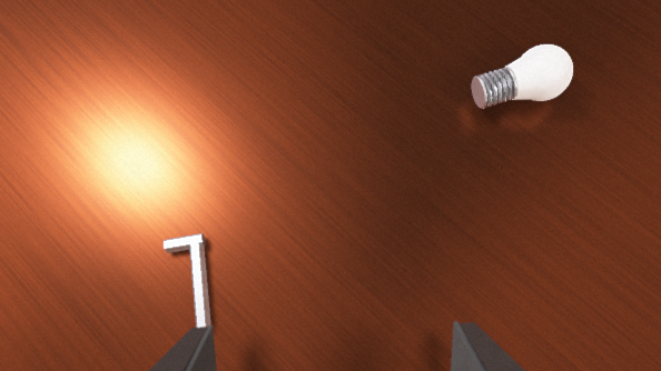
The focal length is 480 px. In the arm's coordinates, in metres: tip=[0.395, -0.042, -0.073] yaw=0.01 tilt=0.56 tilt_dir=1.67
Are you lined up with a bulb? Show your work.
Bulb: pixel (525, 78)
Going straight down, the gripper lands at: (337, 352)
Error right in the picture ≈ 0.067 m
Error up in the picture ≈ 0.090 m
Picture right, in the arm's axes = (cos(yaw), sin(yaw)) = (cos(0.01), sin(0.01)) = (1.000, 0.010)
Picture up, in the arm's axes = (-sin(yaw), cos(yaw)) = (-0.010, 1.000)
Move = error right × picture right + error up × picture up = 0.067 × (1.000, 0.010) + 0.090 × (-0.010, 1.000) = (0.066, 0.091) m
Goal = tip + move = (0.395, -0.042) + (0.066, 0.091) = (0.461, 0.049) m
Length of the move = √(0.066² + 0.091²) = 0.112 m
Lined up (within 0.02 m)? 0.112 ≥ 0.02, so no
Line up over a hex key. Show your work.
Hex key: pixel (196, 273)
Going straight down, the gripper lands at: (337, 352)
Error right in the picture ≈ -0.048 m
Error up in the picture ≈ 0.026 m
Picture right, in the arm's axes = (cos(yaw), sin(yaw)) = (cos(0.01), sin(0.01)) = (1.000, 0.010)
Picture up, in the arm's axes = (-sin(yaw), cos(yaw)) = (-0.010, 1.000)
Move = error right × picture right + error up × picture up = -0.048 × (1.000, 0.010) + 0.026 × (-0.010, 1.000) = (-0.048, 0.026) m
Goal = tip + move = (0.395, -0.042) + (-0.048, 0.026) = (0.347, -0.016) m
Length of the move = √((-0.048)² + 0.026²) = 0.055 m
Lined up already (within 0.02 m)? 0.055 ≥ 0.02, so no
